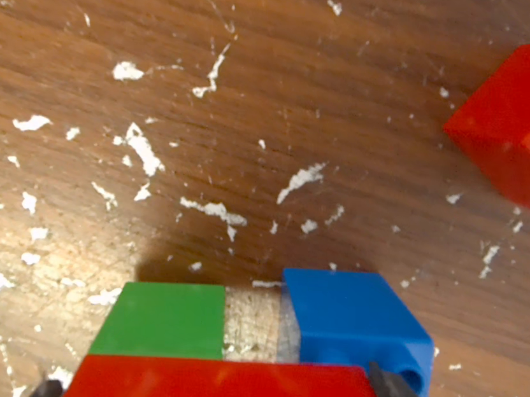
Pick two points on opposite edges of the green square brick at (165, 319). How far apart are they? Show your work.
True span ≈ 3.0 cm
Edges: (107, 317), (223, 322)
Span in the image = sqrt((223 - 107)^2 + (322 - 317)^2) = 116 px
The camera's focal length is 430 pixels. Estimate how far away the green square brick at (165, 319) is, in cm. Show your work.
Distance from the camera = focal length * true span / span in the image = 430 * 3.0 / 116 = 11.1 cm
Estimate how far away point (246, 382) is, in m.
0.086
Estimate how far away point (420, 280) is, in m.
0.137
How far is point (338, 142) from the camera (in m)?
0.132
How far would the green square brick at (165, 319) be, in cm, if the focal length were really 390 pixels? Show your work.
Distance from the camera = focal length * true span / span in the image = 390 * 3.0 / 116 = 10.1 cm
